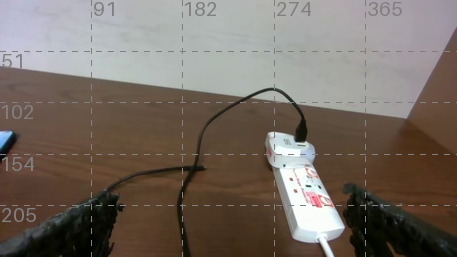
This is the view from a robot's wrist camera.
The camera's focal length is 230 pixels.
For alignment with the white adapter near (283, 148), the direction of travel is right.
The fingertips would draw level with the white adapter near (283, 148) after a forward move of 21.5 cm.
